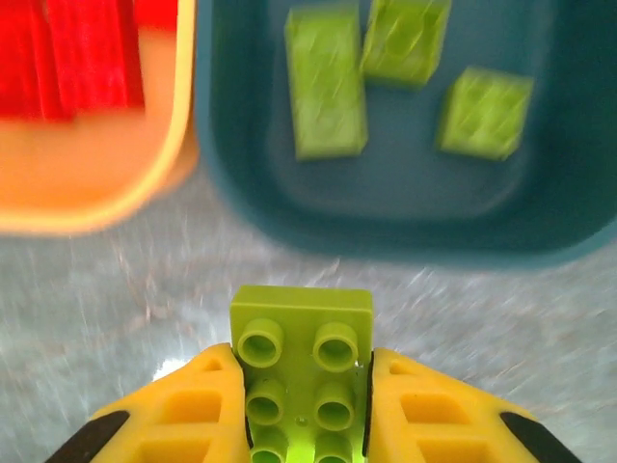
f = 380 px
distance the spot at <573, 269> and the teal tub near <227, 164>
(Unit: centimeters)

about 18.7 cm

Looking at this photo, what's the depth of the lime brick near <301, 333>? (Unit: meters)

about 0.083 m

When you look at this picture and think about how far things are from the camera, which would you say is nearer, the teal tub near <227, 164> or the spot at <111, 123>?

the teal tub near <227, 164>

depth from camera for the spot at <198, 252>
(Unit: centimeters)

about 20.2 cm

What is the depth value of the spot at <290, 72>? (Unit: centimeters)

about 18.8 cm

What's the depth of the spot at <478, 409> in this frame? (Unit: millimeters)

about 63 mm

